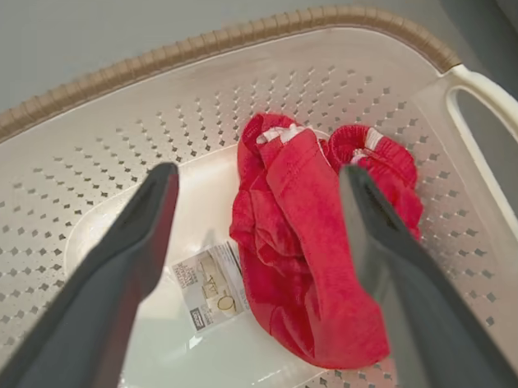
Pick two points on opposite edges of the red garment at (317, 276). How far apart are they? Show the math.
Real span ≈ 16.9 cm
Edge pixels: (306, 361), (337, 129)
Span in the image = sqrt((337 - 306)^2 + (361 - 129)^2) = 234 px
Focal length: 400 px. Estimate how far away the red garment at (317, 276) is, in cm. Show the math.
Depth = focal length * real span / span in the image = 400 * 16.9 / 234 = 28.9 cm
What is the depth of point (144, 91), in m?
0.210
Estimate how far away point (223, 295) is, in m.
0.324
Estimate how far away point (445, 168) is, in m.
0.261
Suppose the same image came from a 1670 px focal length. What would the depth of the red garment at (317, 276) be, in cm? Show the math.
Depth = focal length * real span / span in the image = 1670 * 16.9 / 234 = 120.6 cm
